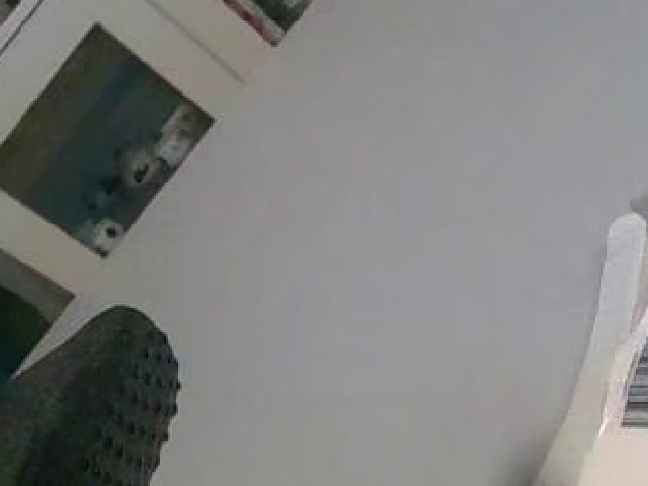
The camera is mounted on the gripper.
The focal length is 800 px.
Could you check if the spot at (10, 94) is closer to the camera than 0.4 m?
no
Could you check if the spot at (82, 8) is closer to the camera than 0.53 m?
no
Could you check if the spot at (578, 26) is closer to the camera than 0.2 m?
no
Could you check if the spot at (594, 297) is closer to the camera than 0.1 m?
no
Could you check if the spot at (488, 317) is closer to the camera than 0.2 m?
no
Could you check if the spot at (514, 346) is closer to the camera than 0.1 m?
no
